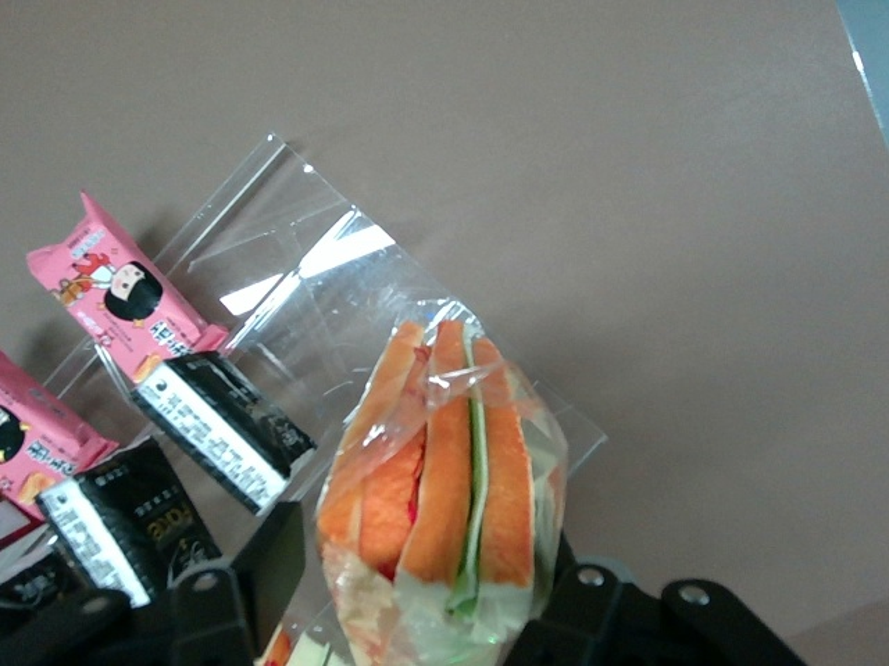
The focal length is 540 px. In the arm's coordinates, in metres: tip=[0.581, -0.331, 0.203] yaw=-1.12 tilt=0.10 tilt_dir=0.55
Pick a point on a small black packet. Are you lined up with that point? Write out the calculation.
Small black packet: at (199, 398)
Where the gripper would land: (417, 517)
Gap right in the picture ≈ -0.096 m
Gap up in the picture ≈ 0.026 m
Picture right, in the arm's axes = (cos(yaw), sin(yaw)) = (cos(-1.12), sin(-1.12)) = (0.436, -0.900)
Picture up, in the arm's axes = (-sin(yaw), cos(yaw)) = (0.900, 0.436)
Move = gap right × picture right + gap up × picture up = -0.096 × (0.436, -0.900) + 0.026 × (0.900, 0.436) = (-0.018, 0.098) m
Target = tip + move = (0.581, -0.331) + (-0.018, 0.098) = (0.563, -0.233) m
Distance to move = √((-0.018)² + 0.098²) = 0.100 m
Lined up (within 0.02 m)? 0.100 ≥ 0.02, so no
